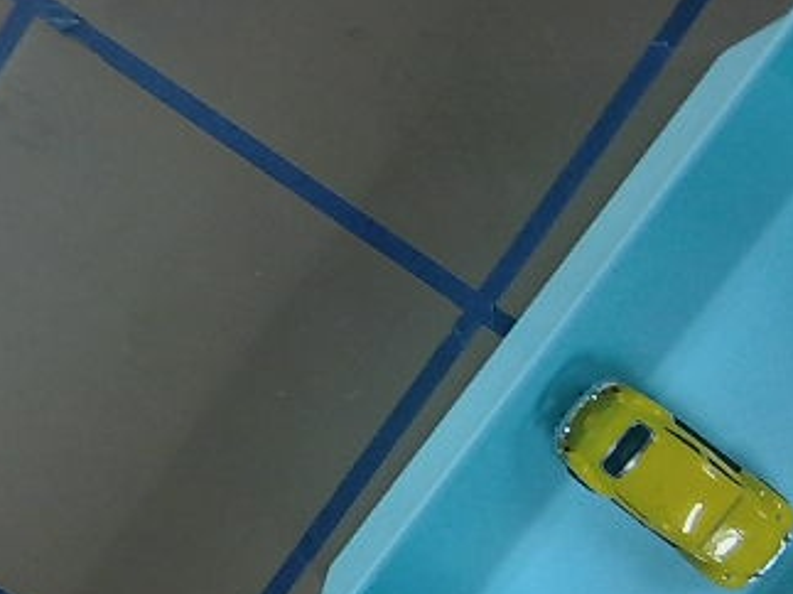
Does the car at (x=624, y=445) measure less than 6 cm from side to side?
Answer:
yes
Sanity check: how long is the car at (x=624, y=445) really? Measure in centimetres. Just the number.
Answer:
10.9
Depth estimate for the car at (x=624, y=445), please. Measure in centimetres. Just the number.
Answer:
47.6
